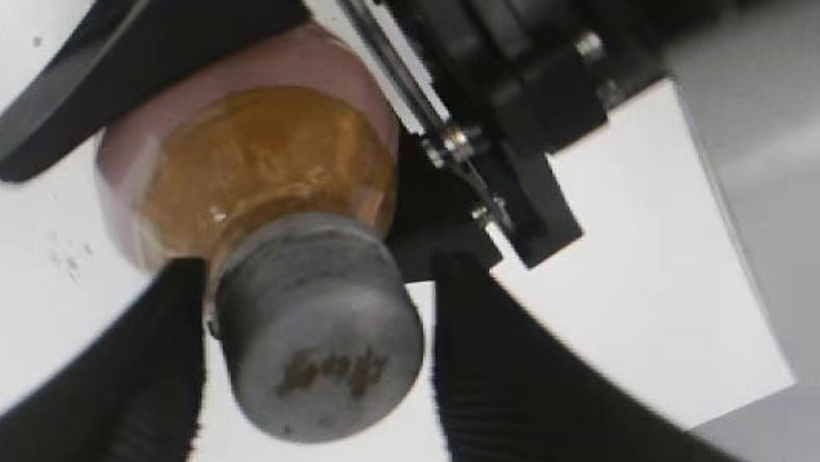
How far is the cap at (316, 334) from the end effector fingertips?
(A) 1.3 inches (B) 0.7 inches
(B)
